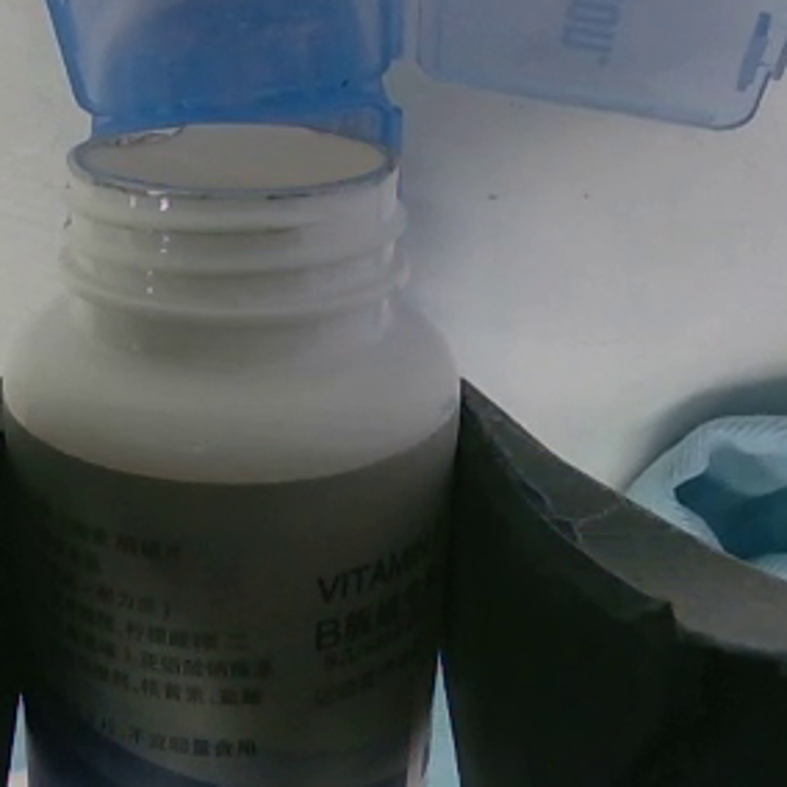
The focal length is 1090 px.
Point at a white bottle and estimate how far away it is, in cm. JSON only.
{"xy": [234, 405], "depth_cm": 9.8}
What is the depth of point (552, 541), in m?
0.089
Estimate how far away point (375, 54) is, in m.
0.129
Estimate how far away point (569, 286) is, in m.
0.206
